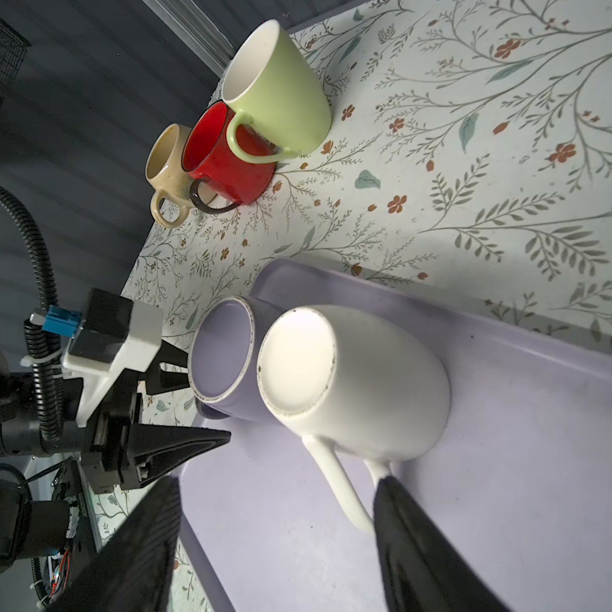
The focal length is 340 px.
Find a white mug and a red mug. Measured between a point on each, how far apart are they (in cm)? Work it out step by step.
White mug: at (351, 381), depth ≈ 15.5 cm
Red mug: at (239, 179), depth ≈ 40.7 cm
Difference across the image ≈ 18.5 cm
Depth difference = 40.7 − 15.5 = 25.2 cm
Straight-line distance = √(difference across the image² + depth difference²) = √(18.5² + 25.2²) = 31.3 cm
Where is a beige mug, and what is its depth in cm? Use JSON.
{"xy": [168, 177], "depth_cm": 46.3}
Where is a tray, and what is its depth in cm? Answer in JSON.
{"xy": [599, 481], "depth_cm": 15.6}
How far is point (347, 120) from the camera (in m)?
0.37
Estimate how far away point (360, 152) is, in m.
0.34
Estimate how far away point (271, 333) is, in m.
0.19
